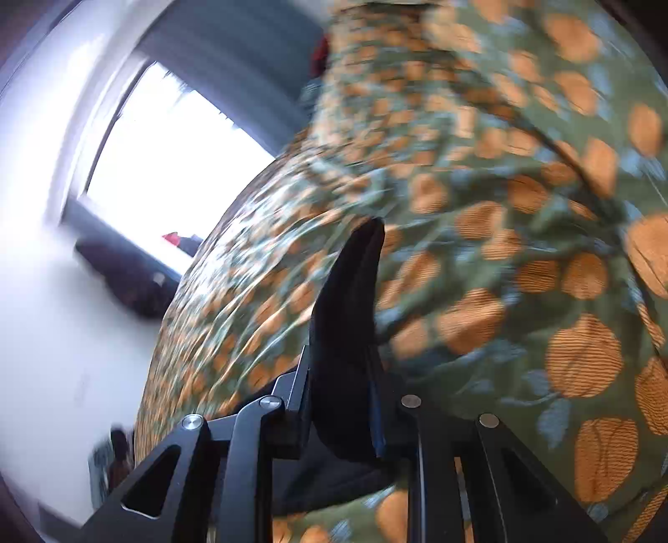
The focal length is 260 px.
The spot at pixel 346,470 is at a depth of 0.142 meters.
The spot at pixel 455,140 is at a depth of 0.233 meters.
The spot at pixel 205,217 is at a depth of 2.461 meters.
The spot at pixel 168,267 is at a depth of 2.338 meters.
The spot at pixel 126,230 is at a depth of 2.033 meters.
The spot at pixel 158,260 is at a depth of 2.265 meters.
